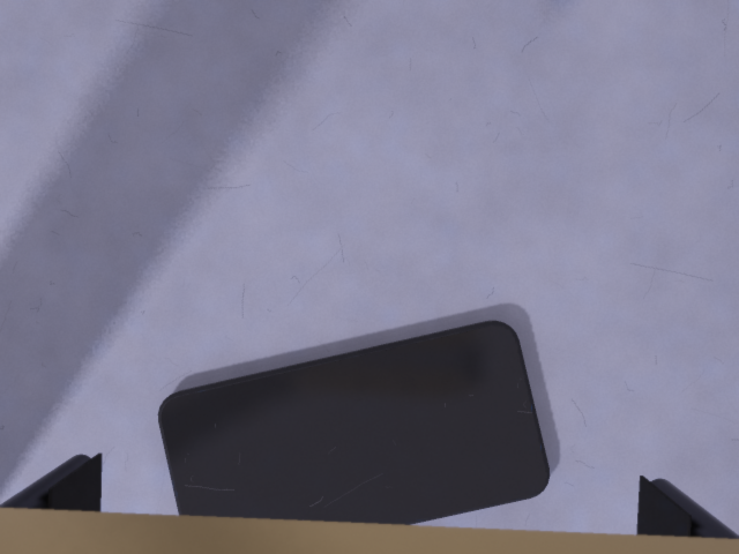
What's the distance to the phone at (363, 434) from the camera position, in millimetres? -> 255 mm
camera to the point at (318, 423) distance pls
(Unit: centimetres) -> 25.6 cm
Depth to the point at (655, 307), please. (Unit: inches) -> 10.2 in
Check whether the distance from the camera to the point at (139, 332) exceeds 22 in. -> nope
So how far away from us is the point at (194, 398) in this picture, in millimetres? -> 257 mm
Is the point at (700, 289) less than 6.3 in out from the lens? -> nope
